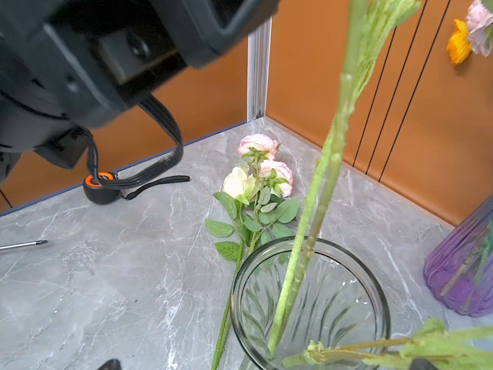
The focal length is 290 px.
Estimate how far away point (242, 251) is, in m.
0.470
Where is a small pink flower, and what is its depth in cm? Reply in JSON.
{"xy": [259, 142], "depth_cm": 55.9}
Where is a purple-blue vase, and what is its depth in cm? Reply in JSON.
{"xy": [477, 263], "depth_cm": 37.9}
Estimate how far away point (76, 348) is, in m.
0.353
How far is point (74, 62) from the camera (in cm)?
6.2
